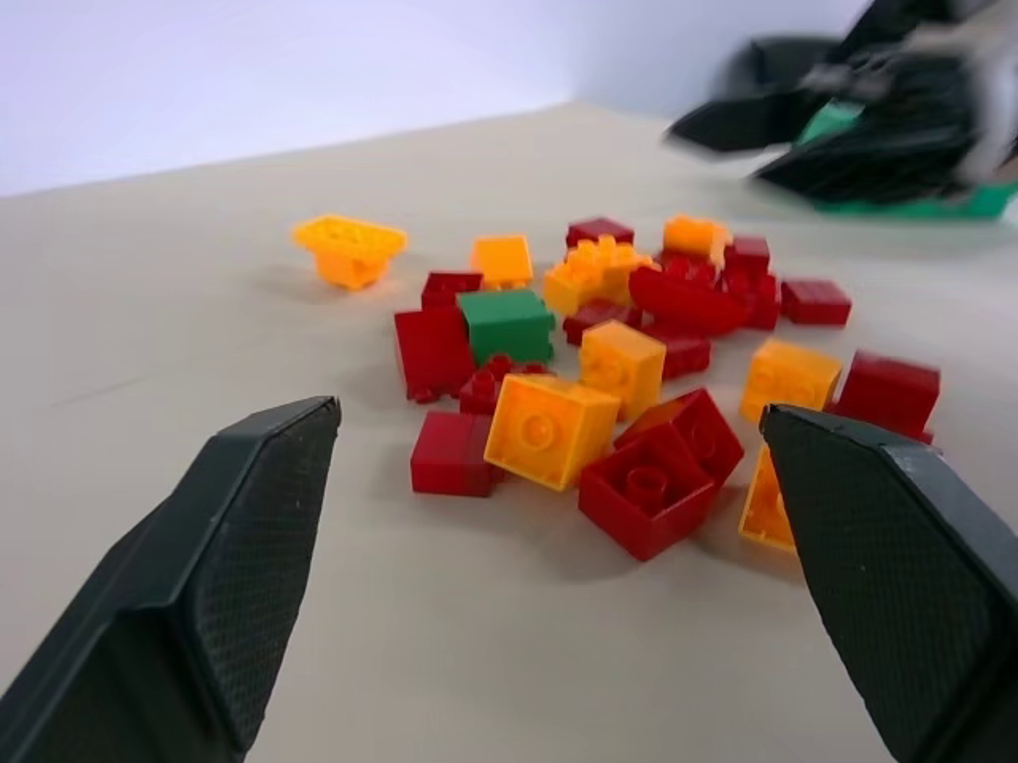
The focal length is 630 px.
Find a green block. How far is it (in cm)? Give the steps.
Pixel: (511, 325)
Opposite edges: (469, 327), (554, 325)
Size in pixels = sqrt((554 - 469)^2 + (327 - 325)^2) = 85 px
Actual size: about 4.0 cm
Distance = focal length * actual size / size in pixels = 630 * 4.0 / 85 = 29.6 cm
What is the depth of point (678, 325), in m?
0.31
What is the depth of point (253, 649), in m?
0.07
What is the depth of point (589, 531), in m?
0.21
